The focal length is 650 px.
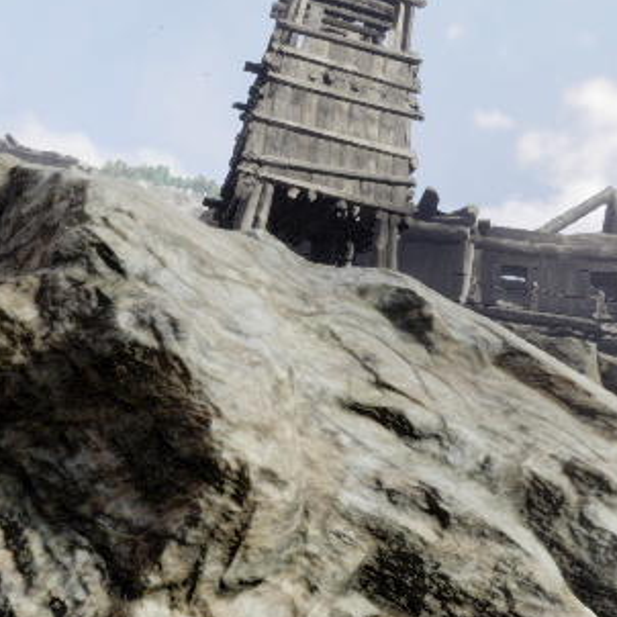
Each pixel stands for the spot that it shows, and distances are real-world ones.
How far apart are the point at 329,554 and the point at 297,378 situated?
1.08m

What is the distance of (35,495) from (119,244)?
4.86 ft

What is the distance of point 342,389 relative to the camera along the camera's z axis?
480 cm

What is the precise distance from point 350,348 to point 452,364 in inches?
43.7

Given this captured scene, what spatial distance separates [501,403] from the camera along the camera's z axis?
19.0 ft

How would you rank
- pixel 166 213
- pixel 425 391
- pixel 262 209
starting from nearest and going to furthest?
1. pixel 166 213
2. pixel 425 391
3. pixel 262 209

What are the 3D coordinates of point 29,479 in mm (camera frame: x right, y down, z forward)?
(-1489, 906, 3414)

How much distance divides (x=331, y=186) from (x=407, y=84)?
10.2 ft

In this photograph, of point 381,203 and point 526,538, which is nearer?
point 526,538

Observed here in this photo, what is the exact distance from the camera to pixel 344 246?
674 inches

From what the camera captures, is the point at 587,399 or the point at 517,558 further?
the point at 587,399

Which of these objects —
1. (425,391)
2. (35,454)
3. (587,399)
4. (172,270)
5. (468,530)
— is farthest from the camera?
(587,399)

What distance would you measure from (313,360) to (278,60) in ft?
35.6

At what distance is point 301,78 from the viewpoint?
1432 centimetres

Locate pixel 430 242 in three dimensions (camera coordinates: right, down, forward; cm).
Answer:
(384, -231, 2266)

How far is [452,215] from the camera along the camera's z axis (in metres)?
22.7

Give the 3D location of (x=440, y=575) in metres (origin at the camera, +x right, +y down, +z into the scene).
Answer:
(0.70, 1.50, 4.25)

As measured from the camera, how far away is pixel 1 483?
3.41m

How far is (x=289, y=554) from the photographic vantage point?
3.88 m

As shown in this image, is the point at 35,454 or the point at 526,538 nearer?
the point at 35,454

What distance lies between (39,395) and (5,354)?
327 millimetres

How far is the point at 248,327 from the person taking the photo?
4137 mm

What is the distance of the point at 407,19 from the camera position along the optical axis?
51.2 ft
